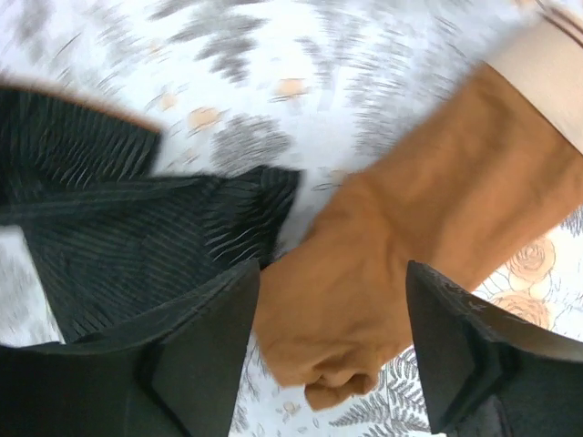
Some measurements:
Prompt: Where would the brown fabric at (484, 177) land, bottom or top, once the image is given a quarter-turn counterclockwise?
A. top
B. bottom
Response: A

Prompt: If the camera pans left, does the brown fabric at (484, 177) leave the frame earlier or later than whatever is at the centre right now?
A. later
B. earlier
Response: B

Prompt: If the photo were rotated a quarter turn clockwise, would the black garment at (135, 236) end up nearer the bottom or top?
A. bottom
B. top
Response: B

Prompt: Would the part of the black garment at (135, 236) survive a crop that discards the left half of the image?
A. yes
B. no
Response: B

